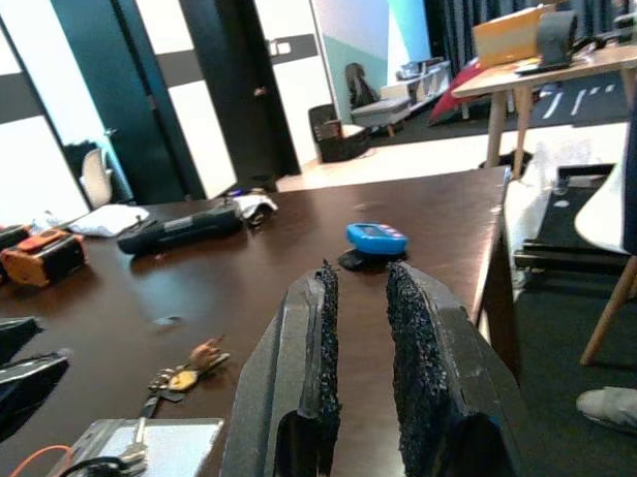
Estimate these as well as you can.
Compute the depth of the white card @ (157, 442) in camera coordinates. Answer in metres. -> about 0.292 metres
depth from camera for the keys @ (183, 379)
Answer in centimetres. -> about 36.0 centimetres
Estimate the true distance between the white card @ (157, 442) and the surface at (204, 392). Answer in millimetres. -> about 53 millimetres
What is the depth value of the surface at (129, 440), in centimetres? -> about 29.9 centimetres
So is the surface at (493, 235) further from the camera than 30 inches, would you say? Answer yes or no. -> no
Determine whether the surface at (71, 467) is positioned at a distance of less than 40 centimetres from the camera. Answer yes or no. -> yes
